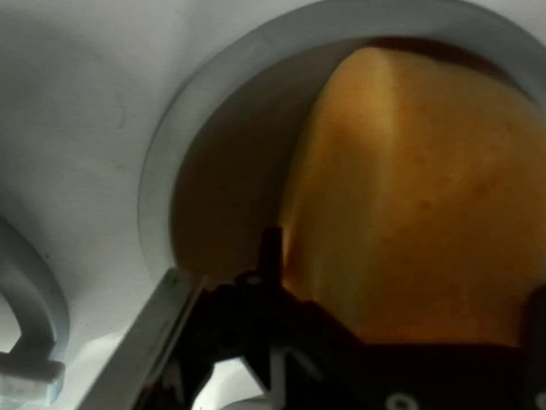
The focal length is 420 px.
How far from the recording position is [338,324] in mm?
92

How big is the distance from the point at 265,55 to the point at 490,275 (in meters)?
0.089

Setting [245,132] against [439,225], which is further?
[245,132]

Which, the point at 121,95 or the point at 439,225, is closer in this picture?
the point at 439,225

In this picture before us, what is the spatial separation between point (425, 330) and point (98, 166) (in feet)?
0.382

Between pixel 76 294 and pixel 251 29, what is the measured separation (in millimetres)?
125

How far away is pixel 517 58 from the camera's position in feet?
0.419

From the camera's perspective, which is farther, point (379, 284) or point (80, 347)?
point (80, 347)

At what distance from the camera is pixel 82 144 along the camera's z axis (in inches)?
5.66

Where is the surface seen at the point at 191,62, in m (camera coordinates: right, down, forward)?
(-0.025, -0.044, 0.130)

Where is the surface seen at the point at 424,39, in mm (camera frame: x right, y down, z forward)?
(47, -51, 126)

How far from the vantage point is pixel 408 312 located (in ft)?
0.332

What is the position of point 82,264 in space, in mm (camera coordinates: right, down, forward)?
(-74, 23, 168)

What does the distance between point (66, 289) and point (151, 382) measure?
0.357 feet

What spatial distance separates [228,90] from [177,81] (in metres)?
0.016

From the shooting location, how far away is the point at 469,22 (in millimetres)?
123

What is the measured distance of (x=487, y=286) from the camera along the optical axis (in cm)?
10.3

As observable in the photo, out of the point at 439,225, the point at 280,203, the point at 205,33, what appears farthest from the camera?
the point at 280,203

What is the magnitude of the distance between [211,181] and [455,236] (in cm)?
8.4

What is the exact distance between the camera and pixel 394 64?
0.116 m

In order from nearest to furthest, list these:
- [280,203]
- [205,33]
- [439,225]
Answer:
[439,225] < [205,33] < [280,203]

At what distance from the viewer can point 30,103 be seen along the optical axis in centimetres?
13.8

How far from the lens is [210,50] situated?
0.129 m
